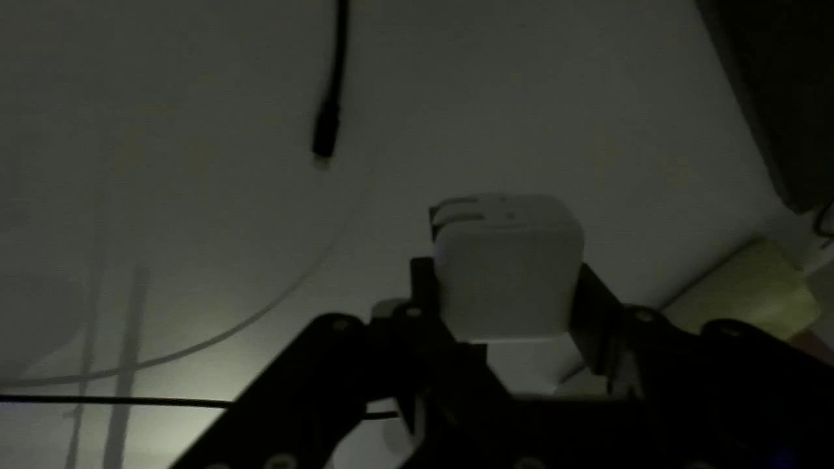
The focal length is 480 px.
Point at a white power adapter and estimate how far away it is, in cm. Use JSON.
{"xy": [508, 236], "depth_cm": 13.4}
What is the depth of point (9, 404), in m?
0.234
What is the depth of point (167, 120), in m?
0.162
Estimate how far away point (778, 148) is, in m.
0.262
